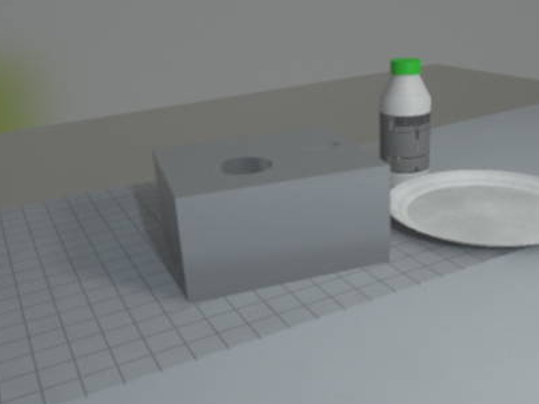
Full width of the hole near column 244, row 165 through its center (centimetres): 4.3
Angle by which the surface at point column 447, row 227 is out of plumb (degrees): 90
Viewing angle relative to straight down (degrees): 69
